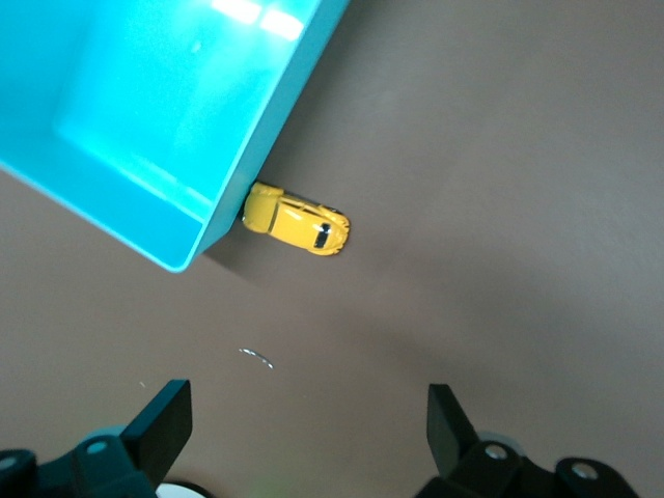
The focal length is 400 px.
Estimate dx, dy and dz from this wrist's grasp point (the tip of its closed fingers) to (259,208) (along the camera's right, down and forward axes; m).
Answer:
(-0.064, -0.107, 0.235)

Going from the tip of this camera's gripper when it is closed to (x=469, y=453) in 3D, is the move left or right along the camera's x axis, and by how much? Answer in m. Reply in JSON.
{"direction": "right", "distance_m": 0.046}

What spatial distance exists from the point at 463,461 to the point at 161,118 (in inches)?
16.47

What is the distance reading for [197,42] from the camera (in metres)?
0.39

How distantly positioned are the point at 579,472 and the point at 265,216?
0.34 m

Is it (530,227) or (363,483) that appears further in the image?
(363,483)

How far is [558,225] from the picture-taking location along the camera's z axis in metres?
0.38

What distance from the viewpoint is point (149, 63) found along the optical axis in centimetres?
39.7

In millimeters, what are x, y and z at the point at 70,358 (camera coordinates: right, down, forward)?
(-334, 132, 501)

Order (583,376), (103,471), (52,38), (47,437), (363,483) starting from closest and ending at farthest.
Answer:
(103,471)
(52,38)
(583,376)
(363,483)
(47,437)

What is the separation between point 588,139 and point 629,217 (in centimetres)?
8.3

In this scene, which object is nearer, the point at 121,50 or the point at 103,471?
the point at 103,471

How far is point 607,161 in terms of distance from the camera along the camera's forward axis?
36.1cm

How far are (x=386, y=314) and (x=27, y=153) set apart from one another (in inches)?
14.90

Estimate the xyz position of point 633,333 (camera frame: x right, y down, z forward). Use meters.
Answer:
(0.297, 0.080, 0.397)

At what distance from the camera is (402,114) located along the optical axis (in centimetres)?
37.6

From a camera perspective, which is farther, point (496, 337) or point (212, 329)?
point (212, 329)

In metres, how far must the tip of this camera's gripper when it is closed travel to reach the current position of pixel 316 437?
0.35

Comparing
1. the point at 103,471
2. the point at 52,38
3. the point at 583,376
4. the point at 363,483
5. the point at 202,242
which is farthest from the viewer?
the point at 363,483

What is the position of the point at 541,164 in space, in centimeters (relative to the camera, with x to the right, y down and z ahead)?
(19.0, -8.2, 37.0)

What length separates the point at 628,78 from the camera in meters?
0.34

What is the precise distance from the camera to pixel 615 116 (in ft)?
1.15

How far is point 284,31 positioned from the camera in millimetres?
372

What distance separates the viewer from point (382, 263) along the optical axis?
16.34 inches

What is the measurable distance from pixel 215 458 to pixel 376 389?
0.23 metres

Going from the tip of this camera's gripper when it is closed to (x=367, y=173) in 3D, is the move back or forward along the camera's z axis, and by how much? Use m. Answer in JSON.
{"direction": "forward", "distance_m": 0.230}

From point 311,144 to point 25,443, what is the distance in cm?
56.7
